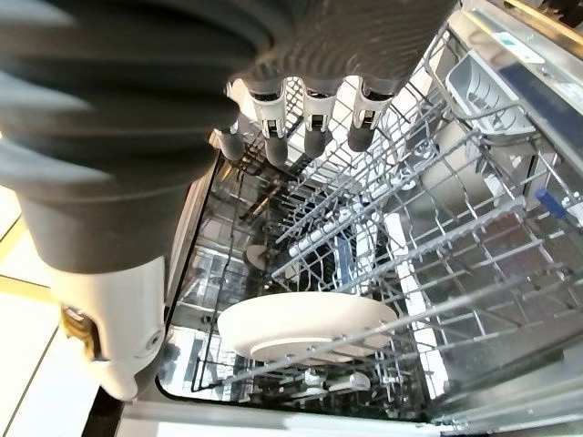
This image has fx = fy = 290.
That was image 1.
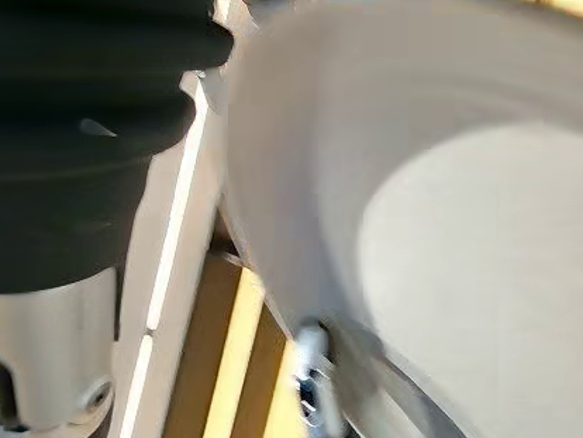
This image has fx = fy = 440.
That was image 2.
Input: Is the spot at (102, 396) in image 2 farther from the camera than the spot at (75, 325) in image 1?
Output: Yes.
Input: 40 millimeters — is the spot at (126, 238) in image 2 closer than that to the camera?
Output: No.
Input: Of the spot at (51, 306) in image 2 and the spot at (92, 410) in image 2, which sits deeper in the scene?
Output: spot at (92, 410) in image 2
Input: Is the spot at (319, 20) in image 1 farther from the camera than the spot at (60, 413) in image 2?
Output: No.
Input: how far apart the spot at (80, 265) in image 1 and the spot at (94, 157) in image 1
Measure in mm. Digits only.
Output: 27
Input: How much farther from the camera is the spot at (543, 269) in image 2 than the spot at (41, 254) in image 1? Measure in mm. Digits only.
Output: 96
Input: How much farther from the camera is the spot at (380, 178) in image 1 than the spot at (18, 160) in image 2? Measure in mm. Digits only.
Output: 360
